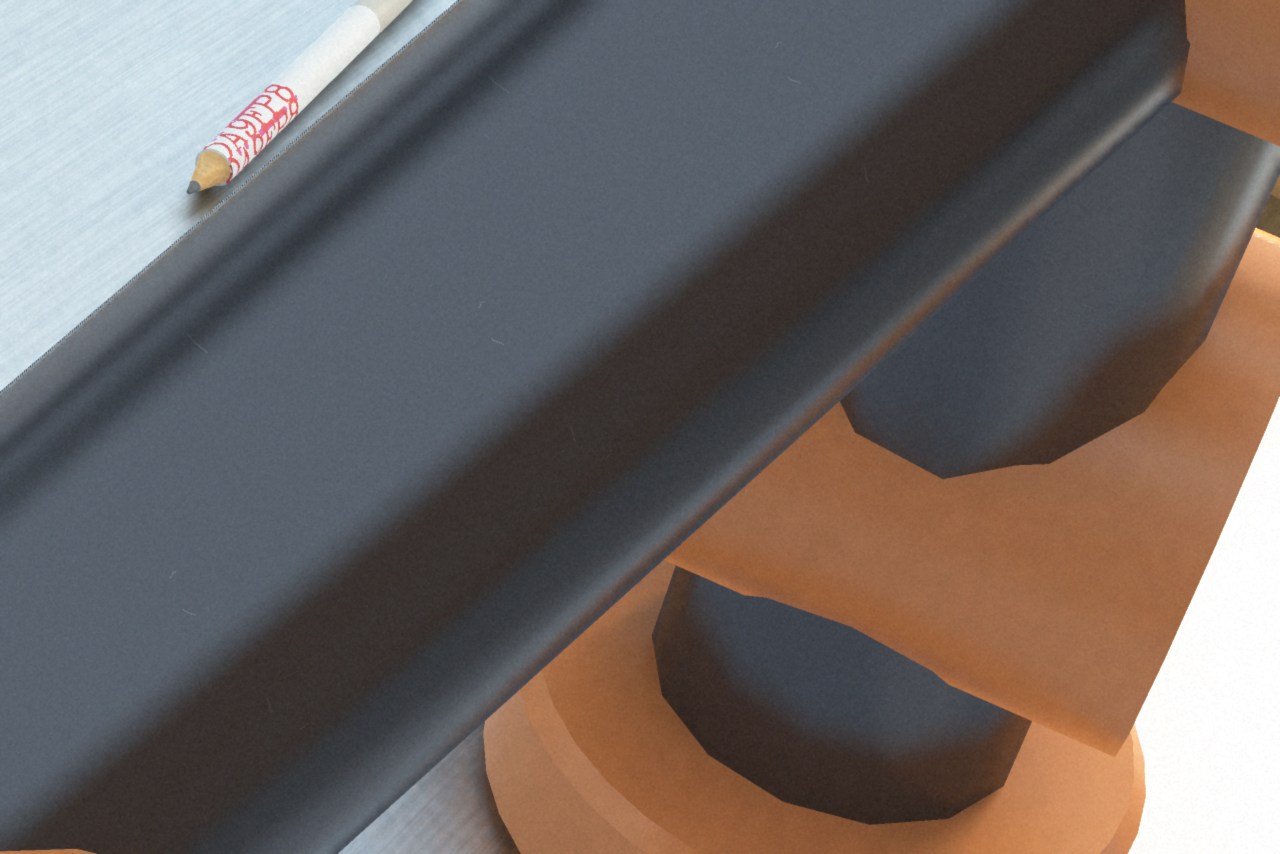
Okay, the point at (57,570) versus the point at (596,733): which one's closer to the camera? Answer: The point at (57,570)
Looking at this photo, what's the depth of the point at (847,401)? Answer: 0.650 m
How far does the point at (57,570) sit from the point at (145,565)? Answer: 0.011 m
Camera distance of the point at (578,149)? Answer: 0.482 m
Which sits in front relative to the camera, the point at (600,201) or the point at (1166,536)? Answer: The point at (600,201)
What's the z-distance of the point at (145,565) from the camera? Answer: 0.469 m
